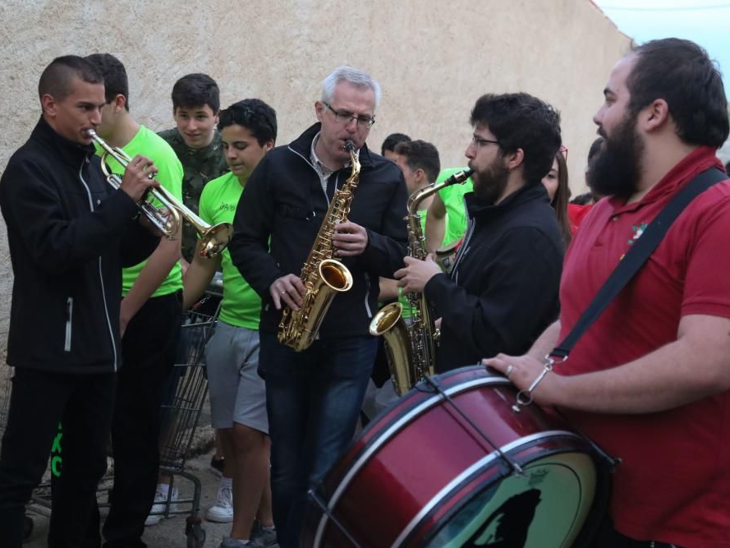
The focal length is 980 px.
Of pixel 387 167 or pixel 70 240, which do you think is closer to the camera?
pixel 70 240

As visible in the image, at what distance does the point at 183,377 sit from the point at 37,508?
93cm

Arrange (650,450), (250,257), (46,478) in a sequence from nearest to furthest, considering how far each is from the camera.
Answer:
(650,450) → (250,257) → (46,478)

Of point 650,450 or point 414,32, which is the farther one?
point 414,32

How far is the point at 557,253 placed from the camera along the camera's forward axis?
3.30 metres

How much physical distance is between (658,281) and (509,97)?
1.39 metres

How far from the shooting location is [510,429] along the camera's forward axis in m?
2.24

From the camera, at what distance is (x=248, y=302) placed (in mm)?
4694

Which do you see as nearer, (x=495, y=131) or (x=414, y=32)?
(x=495, y=131)

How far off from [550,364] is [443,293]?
40.8 inches

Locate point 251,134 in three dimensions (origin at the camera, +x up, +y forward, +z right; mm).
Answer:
(686, 4811, -557)

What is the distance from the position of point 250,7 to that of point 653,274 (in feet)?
15.8

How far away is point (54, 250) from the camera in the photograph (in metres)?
3.53

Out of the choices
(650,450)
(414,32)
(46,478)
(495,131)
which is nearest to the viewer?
(650,450)

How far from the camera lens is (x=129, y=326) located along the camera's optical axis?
4.34 m

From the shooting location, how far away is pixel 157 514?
16.3ft

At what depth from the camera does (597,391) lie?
7.25 feet

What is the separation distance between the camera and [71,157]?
3.77 metres

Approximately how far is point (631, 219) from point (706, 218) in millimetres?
240

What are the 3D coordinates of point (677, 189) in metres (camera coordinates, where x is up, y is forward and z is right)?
(0.20, 2.32, 0.74)

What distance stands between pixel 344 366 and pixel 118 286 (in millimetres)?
972

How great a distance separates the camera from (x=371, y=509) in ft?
7.57

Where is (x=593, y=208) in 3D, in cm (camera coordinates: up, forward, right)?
(18, 270, 63)
